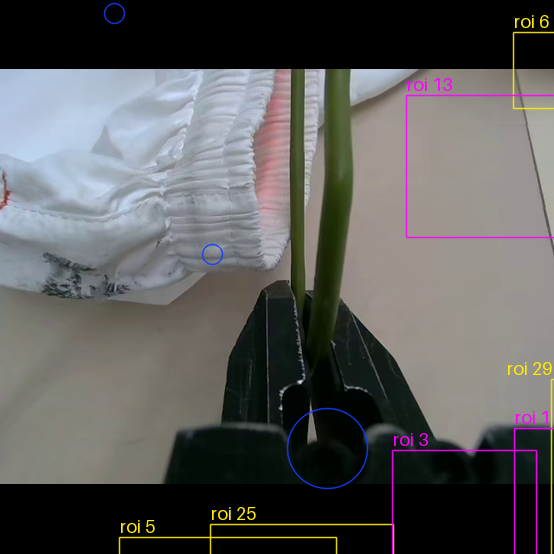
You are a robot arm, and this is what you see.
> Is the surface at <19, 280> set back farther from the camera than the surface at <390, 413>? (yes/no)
yes
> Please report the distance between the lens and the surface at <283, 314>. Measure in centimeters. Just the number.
7.3
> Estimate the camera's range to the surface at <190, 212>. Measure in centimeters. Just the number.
10.4
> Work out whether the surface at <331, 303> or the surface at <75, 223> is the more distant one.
surface at <75, 223>
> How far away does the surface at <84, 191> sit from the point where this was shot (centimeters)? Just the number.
11.0
